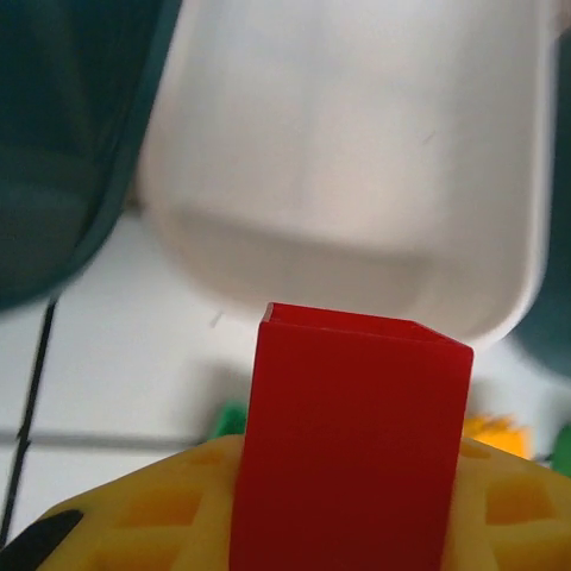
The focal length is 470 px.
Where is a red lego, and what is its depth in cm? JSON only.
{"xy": [349, 469], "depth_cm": 6.0}
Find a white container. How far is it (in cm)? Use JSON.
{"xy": [346, 151], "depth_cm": 25.0}
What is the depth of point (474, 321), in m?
0.195
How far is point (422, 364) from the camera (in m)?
0.062
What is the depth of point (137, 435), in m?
0.195
